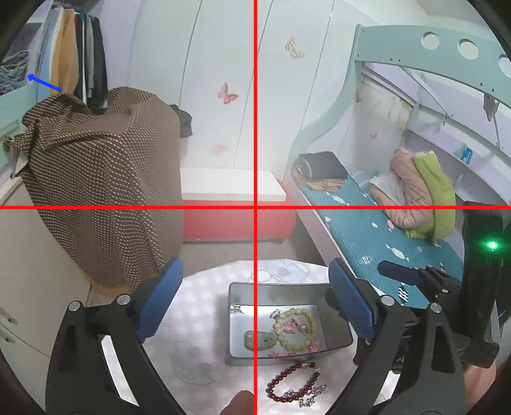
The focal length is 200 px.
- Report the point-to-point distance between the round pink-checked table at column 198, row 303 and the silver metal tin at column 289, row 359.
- It comes to 147mm.
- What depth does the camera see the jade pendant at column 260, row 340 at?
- About 212mm from the camera.
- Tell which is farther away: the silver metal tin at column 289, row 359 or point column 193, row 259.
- Point column 193, row 259 sits farther back.
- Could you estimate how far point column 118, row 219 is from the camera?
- That's 437mm.
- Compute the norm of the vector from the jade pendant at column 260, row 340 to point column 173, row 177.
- 737mm or so.
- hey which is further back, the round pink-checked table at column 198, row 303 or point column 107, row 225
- point column 107, row 225
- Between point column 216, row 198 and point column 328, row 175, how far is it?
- ~695mm
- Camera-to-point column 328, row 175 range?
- Maybe 1168mm.
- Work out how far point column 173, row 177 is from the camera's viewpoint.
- Roughly 786mm.
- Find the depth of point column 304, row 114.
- Close to 1174mm.
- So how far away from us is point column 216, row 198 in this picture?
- About 1046mm from the camera.
